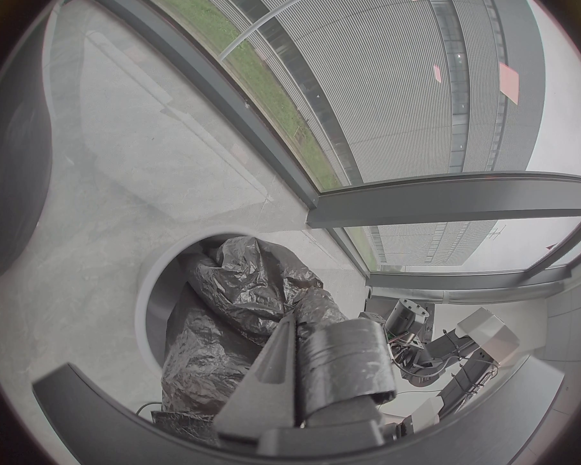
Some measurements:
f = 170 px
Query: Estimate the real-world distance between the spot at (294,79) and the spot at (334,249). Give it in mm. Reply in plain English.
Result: distance from the spot at (294,79) to the spot at (334,249) is roughly 919 mm
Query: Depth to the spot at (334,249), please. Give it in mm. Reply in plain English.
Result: In this image, the depth of the spot at (334,249) is roughly 1051 mm.
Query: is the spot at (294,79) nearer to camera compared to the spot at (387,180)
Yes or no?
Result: Yes.
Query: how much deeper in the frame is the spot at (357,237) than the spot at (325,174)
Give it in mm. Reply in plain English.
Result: The spot at (357,237) sits deeper in the scene than the spot at (325,174), by 462 mm.
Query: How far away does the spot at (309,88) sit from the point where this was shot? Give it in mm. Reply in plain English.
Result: The depth of the spot at (309,88) is 378 mm.
